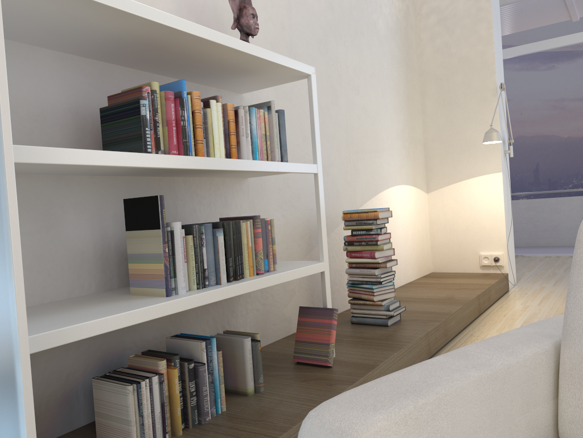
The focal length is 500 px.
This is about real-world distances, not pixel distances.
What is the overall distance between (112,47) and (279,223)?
54.5 inches

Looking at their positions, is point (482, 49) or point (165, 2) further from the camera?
point (482, 49)

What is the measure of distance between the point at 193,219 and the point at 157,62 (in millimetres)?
708

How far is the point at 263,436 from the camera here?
1639 mm

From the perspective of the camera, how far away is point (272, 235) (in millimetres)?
2179

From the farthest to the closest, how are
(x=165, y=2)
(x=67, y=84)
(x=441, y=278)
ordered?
(x=441, y=278), (x=165, y=2), (x=67, y=84)

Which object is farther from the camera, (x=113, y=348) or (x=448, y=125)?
(x=448, y=125)

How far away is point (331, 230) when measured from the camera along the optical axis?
134 inches

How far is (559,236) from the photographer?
7677 millimetres

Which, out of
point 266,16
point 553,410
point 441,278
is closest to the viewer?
point 553,410

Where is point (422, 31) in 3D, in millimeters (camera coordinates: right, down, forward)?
(1280, -1838, 4947)

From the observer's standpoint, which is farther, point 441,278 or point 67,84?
point 441,278

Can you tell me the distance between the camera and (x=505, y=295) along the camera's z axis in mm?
4458

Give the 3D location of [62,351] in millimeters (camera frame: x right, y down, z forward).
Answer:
(-806, 463, 1775)

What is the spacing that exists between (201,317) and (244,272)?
0.47m

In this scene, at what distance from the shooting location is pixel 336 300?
11.2 feet

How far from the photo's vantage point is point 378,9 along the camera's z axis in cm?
422

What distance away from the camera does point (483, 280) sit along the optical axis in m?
4.31

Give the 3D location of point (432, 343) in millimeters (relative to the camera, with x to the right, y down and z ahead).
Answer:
(802, 705, 2862)

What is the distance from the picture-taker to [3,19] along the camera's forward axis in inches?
59.3

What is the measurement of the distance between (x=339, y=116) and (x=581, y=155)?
10.1 meters

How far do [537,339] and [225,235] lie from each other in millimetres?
1162

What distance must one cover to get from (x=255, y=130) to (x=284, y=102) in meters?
0.97
